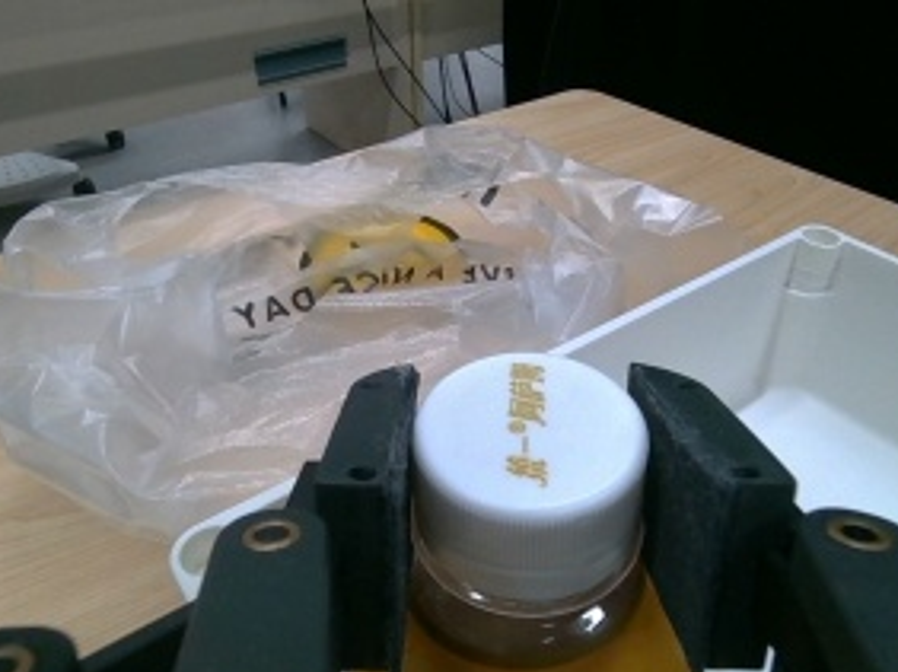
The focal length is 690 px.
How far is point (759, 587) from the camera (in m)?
0.074
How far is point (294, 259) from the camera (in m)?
0.359
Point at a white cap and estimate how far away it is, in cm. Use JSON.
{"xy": [530, 425], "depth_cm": 9.1}
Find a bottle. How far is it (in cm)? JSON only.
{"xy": [546, 667], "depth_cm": 8.7}
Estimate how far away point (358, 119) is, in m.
1.867
